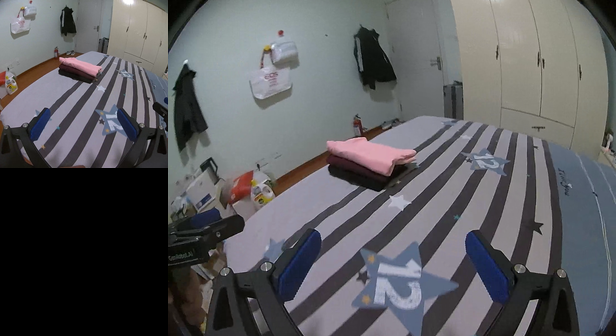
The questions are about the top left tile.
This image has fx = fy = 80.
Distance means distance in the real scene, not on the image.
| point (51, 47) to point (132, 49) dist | 77.0 in |
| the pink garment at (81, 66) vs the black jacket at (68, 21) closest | the pink garment |
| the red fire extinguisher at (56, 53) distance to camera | 76.6 in |
